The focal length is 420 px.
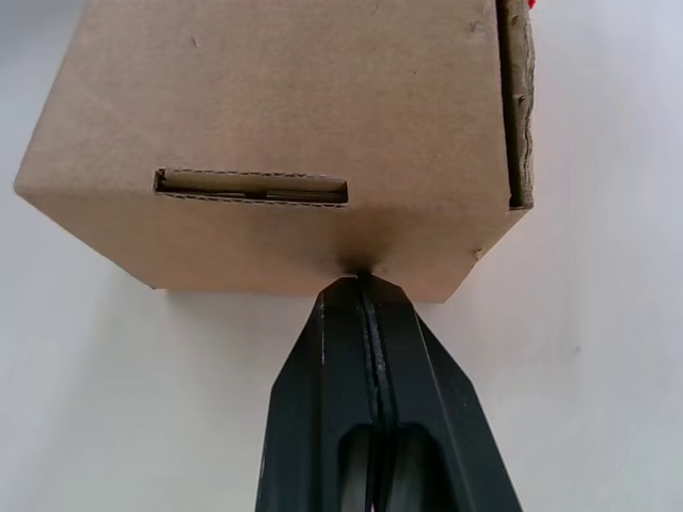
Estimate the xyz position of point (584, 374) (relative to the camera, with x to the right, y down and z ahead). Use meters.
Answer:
(0.067, 0.032, 0.113)

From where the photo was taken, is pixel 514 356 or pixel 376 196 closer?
pixel 376 196

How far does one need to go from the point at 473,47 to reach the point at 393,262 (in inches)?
1.77

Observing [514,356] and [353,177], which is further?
[514,356]

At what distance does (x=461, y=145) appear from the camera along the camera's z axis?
0.074 meters

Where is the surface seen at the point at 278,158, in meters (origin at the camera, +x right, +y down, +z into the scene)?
(-0.010, -0.017, 0.073)

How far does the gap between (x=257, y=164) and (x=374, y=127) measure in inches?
0.83

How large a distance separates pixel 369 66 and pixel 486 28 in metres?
0.024

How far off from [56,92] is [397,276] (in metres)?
0.078

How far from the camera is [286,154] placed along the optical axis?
73 millimetres

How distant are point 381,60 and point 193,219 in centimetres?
4.6

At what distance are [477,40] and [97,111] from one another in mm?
73

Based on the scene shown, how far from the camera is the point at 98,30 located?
8.5cm

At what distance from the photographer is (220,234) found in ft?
0.278

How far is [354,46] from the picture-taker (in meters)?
0.080

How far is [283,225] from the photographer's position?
0.259ft

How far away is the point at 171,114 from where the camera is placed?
7.7cm

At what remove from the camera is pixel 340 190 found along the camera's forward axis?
72 millimetres

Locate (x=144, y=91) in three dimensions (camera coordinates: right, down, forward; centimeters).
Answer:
(-3.6, -3.1, 7.9)

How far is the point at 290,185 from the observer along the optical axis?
0.240ft

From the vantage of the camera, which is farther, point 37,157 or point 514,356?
point 514,356
